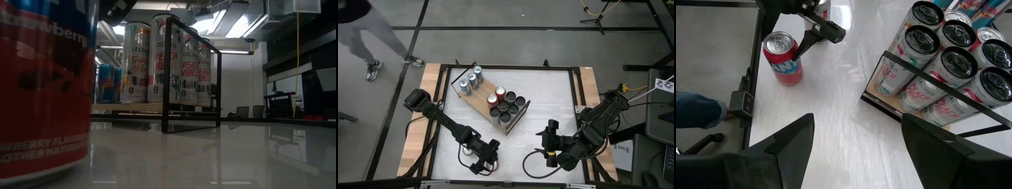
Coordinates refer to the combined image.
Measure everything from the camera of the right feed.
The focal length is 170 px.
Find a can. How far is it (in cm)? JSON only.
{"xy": [783, 58], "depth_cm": 31.3}
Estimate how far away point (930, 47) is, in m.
0.248
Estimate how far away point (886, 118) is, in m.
0.411
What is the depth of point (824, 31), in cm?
28.1
